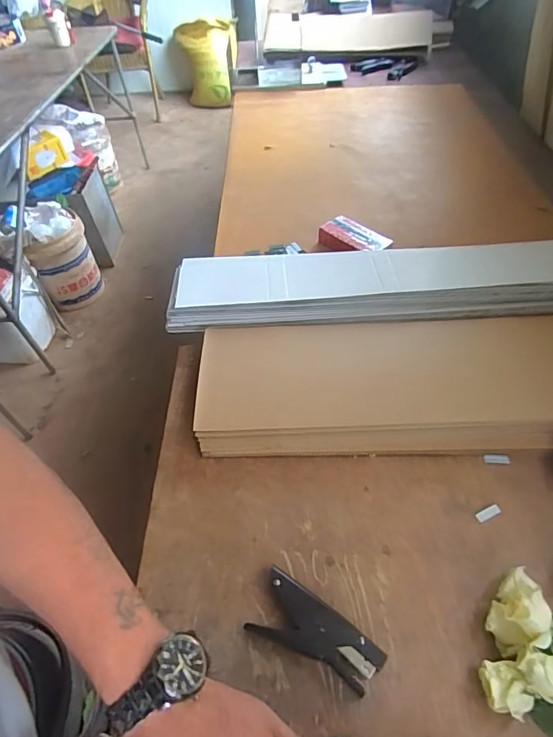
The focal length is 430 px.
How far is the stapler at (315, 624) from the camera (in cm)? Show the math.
Edge pixels: (271, 590), (387, 658)
True size ≈ 15.3 cm
Apparent size = sqrt((387 - 271)^2 + (658 - 590)^2) = 134 px
Depth = focal length * true size / apparent size = 430 * 15.3 / 134 = 49.1 cm
